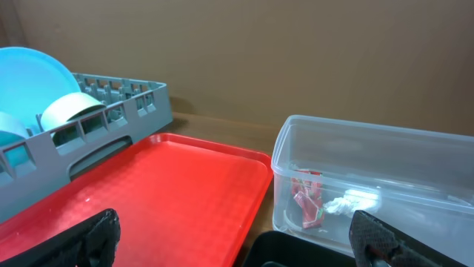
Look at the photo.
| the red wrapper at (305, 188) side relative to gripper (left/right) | right |
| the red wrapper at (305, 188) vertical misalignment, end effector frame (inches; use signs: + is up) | -4.0 |
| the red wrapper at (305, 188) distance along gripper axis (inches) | 6.0 |
